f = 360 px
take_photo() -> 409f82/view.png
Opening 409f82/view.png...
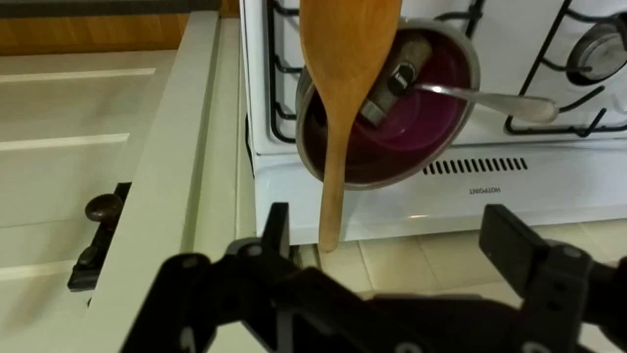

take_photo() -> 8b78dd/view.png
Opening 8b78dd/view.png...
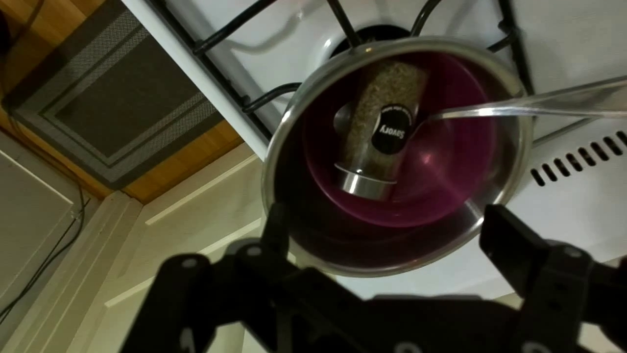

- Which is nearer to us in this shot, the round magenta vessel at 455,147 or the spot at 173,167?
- the round magenta vessel at 455,147
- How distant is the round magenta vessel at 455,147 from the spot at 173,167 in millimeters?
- 1407 millimetres
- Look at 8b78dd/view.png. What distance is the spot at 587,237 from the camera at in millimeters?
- 298 millimetres
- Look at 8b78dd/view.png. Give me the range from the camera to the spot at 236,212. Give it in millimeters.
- 1064 millimetres
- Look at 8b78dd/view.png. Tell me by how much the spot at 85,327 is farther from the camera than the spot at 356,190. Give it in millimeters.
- 867 millimetres
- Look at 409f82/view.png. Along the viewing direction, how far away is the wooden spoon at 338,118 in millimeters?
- 284 millimetres
